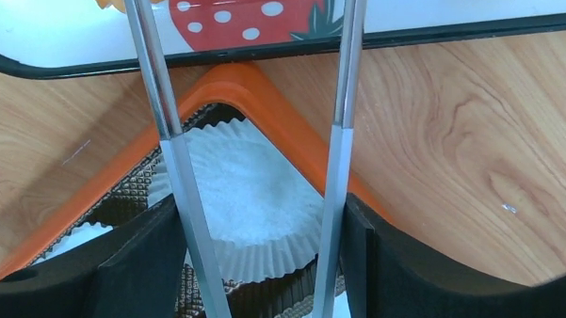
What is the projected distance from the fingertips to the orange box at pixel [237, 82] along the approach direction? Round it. 3 centimetres
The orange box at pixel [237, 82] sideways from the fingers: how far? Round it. Left 1 centimetre
